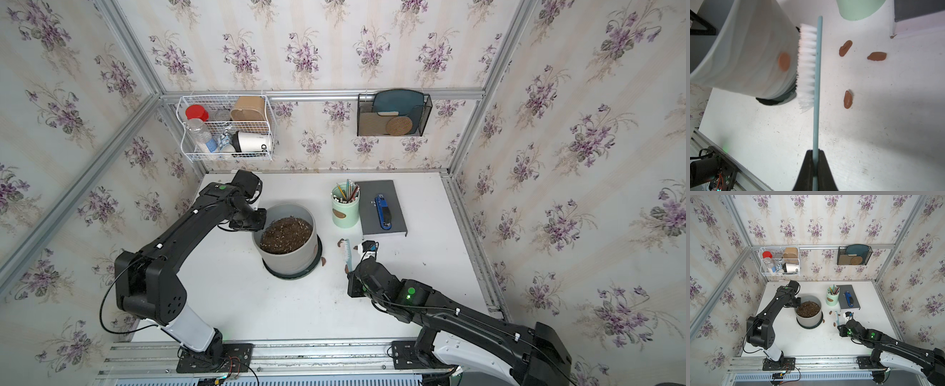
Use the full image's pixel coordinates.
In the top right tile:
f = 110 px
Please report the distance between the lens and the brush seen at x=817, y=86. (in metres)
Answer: Roughly 0.090 m.
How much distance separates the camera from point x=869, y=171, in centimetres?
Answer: Depth: 17.9 cm.
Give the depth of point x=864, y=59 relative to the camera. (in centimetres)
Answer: Somewhere near 22.1 cm.
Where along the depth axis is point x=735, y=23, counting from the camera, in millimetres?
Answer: About 115 mm.
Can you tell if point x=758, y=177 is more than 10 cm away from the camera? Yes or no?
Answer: yes
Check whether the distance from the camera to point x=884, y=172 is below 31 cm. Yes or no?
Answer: yes
